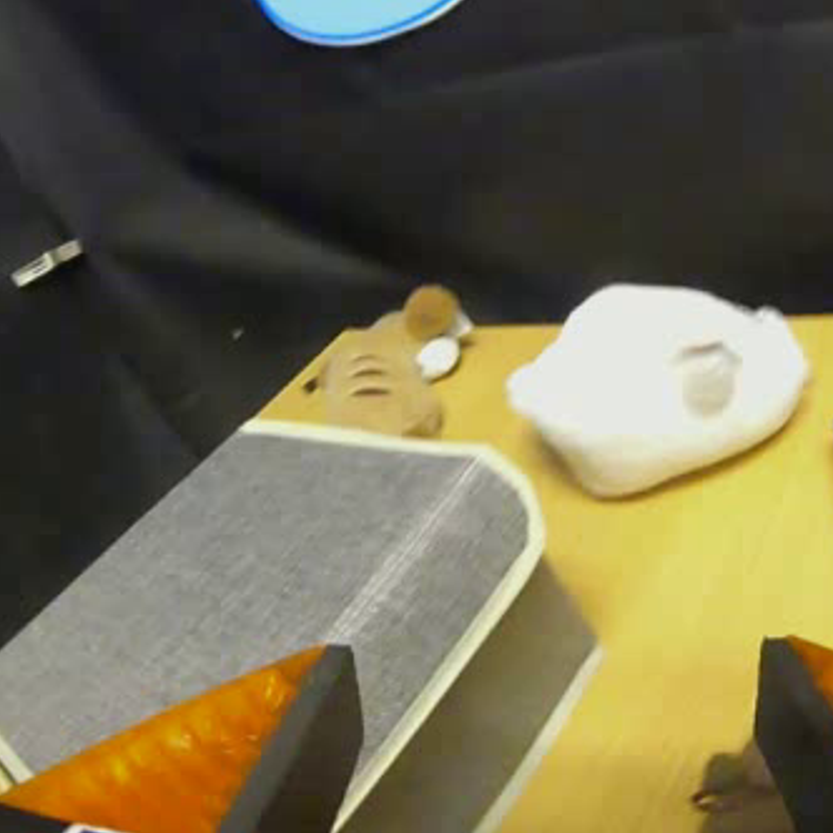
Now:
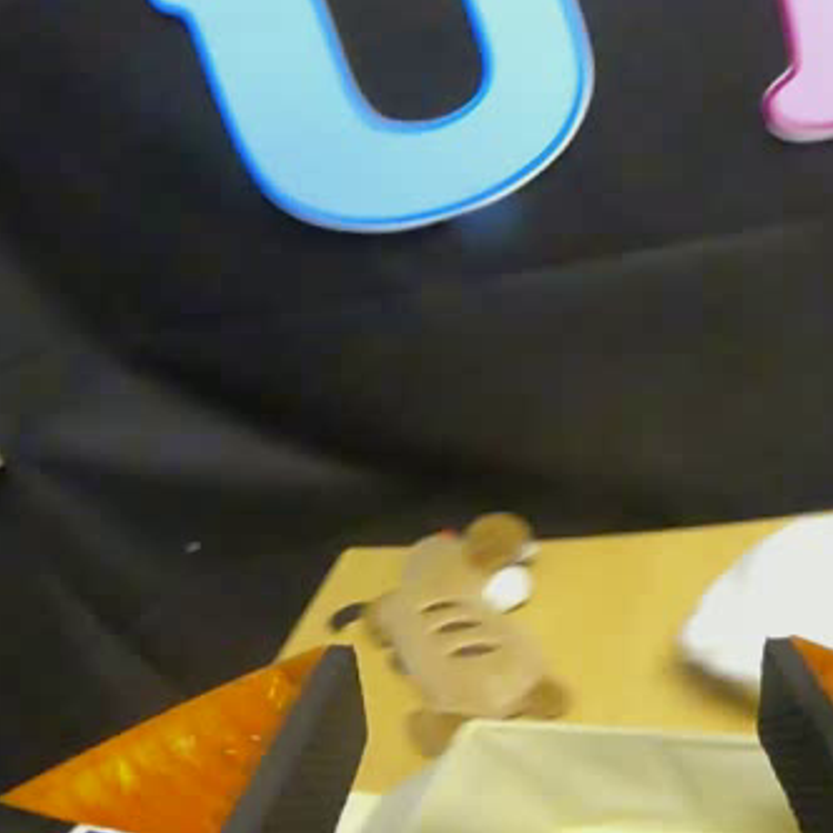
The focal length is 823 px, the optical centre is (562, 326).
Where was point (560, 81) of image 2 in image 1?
out of view
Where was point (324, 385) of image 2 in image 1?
[324, 182]
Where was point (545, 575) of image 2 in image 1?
[474, 352]
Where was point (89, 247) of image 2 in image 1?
[151, 73]
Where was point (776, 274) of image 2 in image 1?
[673, 88]
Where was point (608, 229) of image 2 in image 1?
[528, 46]
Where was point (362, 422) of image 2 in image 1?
[354, 215]
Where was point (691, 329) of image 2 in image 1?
[603, 136]
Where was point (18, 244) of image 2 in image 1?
[100, 75]
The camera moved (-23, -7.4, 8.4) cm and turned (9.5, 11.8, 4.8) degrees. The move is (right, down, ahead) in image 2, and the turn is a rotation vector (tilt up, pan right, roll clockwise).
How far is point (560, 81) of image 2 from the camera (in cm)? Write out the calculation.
Same point in image 1: out of view, so can't triangulate
Estimated depth ≈ 57.4 cm
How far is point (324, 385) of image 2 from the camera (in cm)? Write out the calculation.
Same point in image 1: (324, 182)
Lens distortion: too large to triangulate
Estimated depth ≈ 73.5 cm
